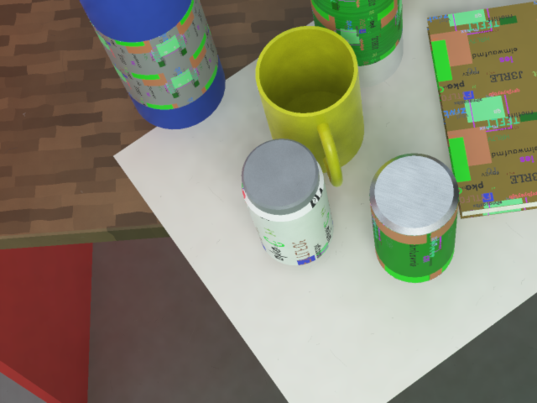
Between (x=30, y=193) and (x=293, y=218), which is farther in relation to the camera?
(x=30, y=193)

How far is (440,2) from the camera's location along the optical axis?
1004 millimetres

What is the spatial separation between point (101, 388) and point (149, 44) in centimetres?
94.7

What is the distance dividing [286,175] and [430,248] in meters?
0.122

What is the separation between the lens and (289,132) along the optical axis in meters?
0.887

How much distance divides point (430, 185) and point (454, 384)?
2.876ft

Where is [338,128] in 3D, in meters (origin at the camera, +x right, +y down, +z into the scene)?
(0.057, -0.059, 0.887)

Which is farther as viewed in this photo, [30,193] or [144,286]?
[144,286]

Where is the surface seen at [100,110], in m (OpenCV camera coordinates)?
(-0.155, -0.084, 1.007)

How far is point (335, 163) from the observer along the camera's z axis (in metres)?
0.865

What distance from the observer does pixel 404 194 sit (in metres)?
0.806

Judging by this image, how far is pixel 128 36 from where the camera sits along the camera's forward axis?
0.839 m

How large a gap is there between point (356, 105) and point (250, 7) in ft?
0.644

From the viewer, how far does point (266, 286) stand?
3.024 feet

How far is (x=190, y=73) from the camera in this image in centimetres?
91.4

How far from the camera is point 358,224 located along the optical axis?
3.058 ft

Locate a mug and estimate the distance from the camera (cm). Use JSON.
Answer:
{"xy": [312, 86], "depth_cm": 97.1}

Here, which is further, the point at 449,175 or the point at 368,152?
the point at 368,152
